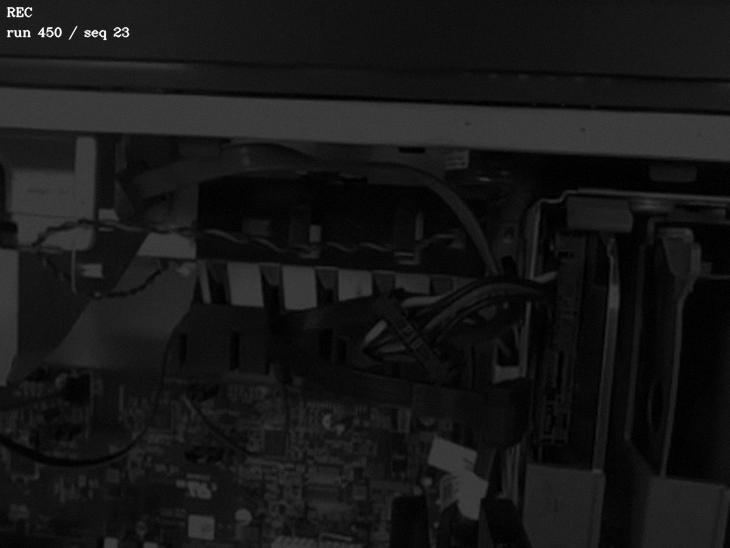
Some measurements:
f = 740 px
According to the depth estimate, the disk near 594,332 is 20 centimeters from the camera.
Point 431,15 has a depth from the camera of 18 centimeters.
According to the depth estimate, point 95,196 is 21 centimeters from the camera.
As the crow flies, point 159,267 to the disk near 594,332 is 17 centimeters.
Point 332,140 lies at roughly 19 centimeters from the camera.
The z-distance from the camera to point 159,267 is 29 centimeters.
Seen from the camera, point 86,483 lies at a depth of 37 centimeters.
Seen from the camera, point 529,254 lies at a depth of 20 centimeters.
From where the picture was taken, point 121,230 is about 21 centimeters away.
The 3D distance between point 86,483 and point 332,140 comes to 27 centimeters.
